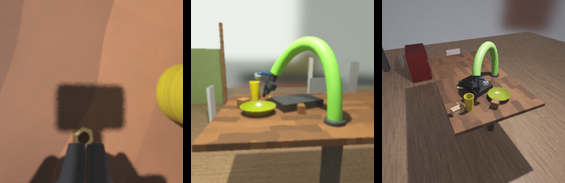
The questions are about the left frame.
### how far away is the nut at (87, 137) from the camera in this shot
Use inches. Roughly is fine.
About 6 inches.

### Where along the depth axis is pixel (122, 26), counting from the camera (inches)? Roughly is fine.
Approximately 6 inches.

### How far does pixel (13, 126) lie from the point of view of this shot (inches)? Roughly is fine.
About 6 inches.

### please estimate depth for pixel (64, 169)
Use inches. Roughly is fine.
It's roughly 4 inches from the lens.

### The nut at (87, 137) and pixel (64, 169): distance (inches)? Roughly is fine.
Best guess: 2 inches.

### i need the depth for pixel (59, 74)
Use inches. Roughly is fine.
Approximately 6 inches.

